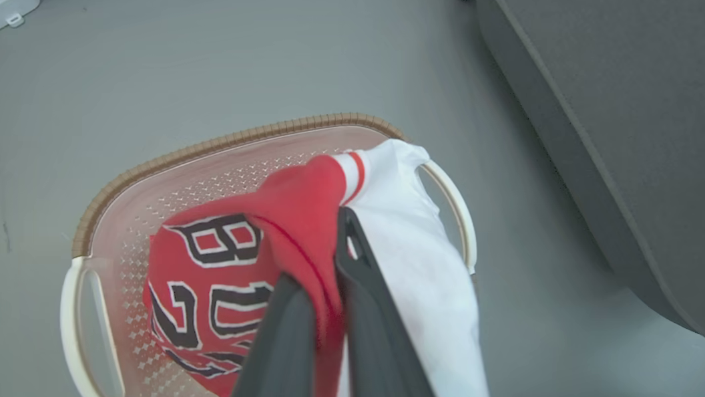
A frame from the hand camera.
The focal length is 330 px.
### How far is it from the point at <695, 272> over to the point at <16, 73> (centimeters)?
81.7 centimeters

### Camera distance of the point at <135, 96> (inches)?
16.3 inches

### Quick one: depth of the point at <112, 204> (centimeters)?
24.0 centimeters

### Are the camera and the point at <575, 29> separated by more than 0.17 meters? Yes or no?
yes

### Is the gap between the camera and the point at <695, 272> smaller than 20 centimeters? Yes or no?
no

